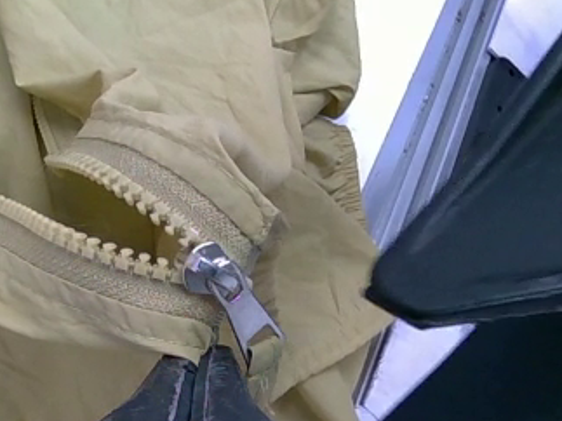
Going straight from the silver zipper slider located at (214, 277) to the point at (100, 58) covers 0.17 meters.
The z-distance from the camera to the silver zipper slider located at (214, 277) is 0.14 meters.
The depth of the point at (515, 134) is 0.12 meters.
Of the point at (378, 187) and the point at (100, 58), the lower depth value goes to the point at (100, 58).
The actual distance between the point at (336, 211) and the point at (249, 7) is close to 0.10 meters.
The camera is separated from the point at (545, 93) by 0.12 meters.
